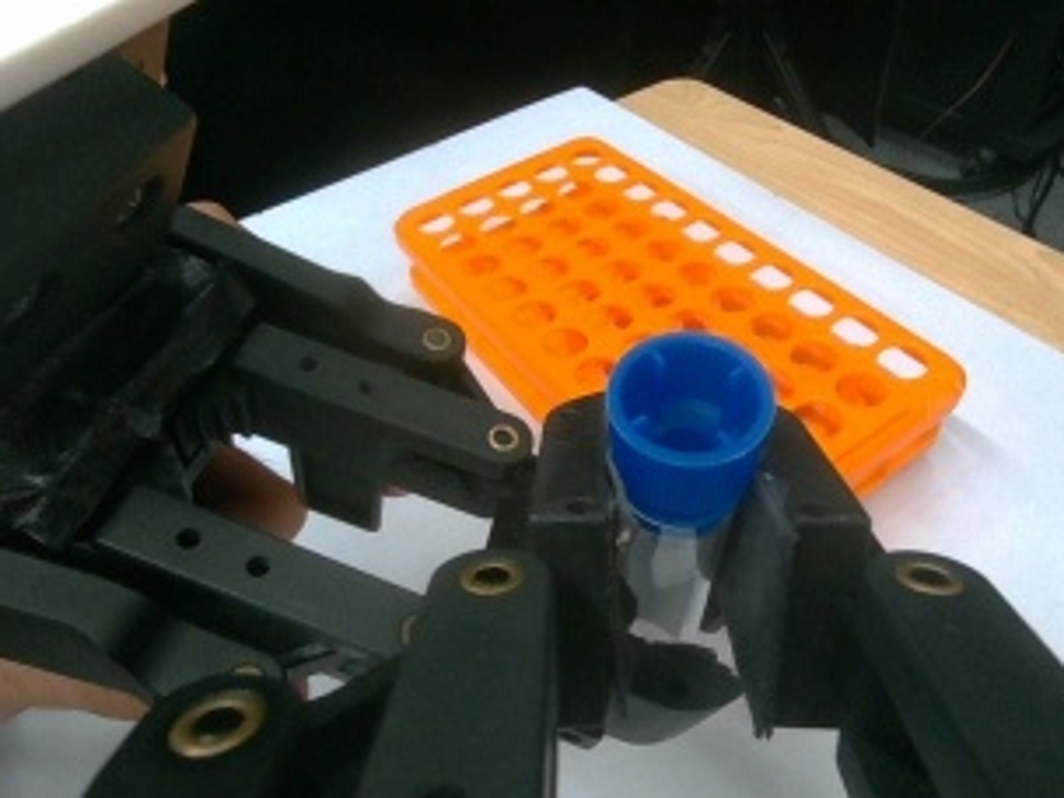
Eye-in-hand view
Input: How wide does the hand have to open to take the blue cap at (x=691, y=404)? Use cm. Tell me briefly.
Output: Close to 1.7 cm.
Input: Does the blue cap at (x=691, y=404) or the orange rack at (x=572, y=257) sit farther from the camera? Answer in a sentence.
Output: The more distant is the orange rack.
